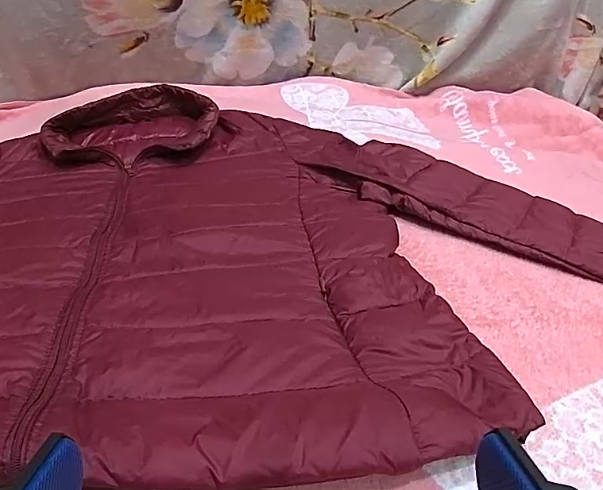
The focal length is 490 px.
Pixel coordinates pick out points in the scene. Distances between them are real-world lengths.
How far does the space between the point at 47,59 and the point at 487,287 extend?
2.342 ft

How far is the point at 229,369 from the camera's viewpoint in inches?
10.27

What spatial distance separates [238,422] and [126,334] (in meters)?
0.101

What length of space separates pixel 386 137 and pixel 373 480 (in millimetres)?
503

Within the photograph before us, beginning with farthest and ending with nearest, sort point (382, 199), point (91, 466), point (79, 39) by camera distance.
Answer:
point (79, 39)
point (382, 199)
point (91, 466)

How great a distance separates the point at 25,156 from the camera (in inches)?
21.54

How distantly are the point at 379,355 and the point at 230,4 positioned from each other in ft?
2.037

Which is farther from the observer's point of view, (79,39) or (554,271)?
(79,39)

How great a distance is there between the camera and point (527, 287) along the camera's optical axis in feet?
1.268

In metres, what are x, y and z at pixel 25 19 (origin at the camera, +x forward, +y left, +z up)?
(0.615, 0.415, 0.362)

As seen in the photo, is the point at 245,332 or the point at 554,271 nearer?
the point at 245,332

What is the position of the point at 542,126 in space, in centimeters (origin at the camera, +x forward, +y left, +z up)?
(76.1, -41.4, 21.3)

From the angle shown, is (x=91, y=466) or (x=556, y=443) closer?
(x=91, y=466)

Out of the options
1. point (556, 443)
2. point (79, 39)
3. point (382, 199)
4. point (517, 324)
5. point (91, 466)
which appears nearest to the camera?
point (91, 466)

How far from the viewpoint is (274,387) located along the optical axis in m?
0.254

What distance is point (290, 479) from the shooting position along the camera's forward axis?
0.201 meters

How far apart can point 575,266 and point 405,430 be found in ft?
0.944

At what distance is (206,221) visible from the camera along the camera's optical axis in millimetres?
423

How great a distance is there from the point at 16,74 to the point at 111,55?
0.168 meters

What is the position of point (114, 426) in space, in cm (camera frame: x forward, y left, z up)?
(21.0, 8.9, -8.5)

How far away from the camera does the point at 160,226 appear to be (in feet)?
1.364

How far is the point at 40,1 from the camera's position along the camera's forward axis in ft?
1.972

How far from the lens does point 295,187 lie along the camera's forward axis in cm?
49.3
